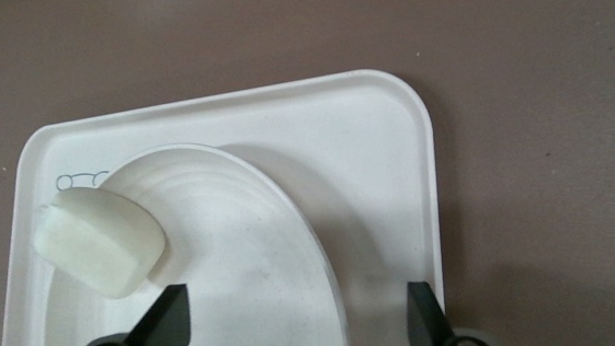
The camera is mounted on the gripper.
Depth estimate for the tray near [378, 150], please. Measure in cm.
I'd estimate 19.8 cm.
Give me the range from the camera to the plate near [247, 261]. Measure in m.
It's 0.214 m away.
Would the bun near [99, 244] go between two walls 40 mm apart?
No
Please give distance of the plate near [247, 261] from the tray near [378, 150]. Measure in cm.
That's roughly 8.7 cm.
